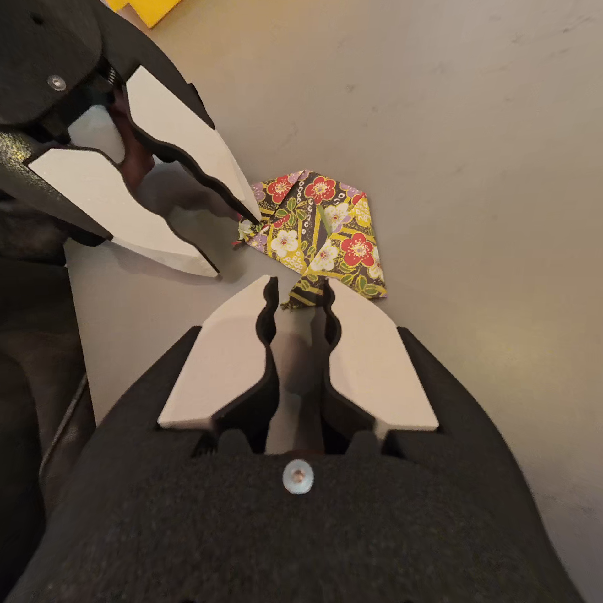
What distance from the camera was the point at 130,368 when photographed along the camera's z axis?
0.181 metres

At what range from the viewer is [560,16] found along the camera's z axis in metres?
0.148

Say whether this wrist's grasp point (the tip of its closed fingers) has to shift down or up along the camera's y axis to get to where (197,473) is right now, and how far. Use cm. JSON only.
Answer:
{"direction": "down", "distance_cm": 4.4}

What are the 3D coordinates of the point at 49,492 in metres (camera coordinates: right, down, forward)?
(-0.167, 0.127, 0.168)

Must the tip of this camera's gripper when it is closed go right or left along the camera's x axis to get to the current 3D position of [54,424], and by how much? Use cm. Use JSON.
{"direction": "left", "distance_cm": 17.5}

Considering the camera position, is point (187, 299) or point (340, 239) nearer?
point (340, 239)

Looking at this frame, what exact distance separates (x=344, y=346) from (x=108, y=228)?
13.0cm

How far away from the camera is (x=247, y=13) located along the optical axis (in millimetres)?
233

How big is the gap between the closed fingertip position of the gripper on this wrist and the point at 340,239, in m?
0.036

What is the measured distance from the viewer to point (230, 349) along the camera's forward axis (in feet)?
0.271

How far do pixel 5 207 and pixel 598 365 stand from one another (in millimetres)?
389

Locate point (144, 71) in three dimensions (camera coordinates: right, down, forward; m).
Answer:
(-0.079, -0.116, 0.127)

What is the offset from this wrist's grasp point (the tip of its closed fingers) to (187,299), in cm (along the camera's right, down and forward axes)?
(-8.1, 0.9, 3.8)

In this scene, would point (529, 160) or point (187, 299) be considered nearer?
point (529, 160)

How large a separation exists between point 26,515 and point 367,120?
1.122 ft

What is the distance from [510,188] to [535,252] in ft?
0.125

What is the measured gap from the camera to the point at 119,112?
0.474 feet

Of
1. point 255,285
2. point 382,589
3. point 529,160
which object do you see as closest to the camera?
point 382,589

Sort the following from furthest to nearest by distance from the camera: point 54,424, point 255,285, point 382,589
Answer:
1. point 54,424
2. point 255,285
3. point 382,589

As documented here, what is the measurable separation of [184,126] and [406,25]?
0.175 meters

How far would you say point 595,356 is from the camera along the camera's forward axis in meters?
0.110

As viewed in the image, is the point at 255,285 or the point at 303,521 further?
the point at 255,285

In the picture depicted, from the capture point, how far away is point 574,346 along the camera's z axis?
11.3cm

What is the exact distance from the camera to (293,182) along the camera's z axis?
0.174 metres

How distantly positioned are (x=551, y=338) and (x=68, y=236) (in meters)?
0.360

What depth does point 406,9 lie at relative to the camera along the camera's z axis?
0.596 feet

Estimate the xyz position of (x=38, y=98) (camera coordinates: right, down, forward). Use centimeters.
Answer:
(-11.2, -8.7, 10.8)
